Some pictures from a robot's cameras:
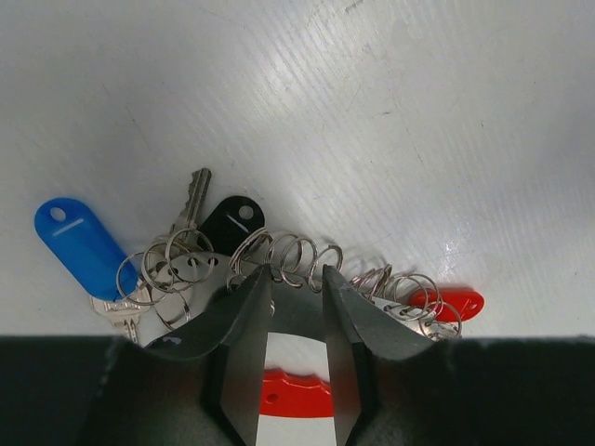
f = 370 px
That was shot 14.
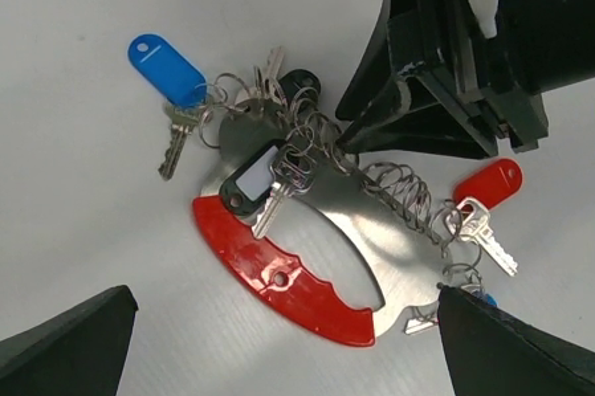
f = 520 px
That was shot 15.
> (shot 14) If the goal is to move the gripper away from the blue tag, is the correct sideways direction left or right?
Right
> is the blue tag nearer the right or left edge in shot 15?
Left
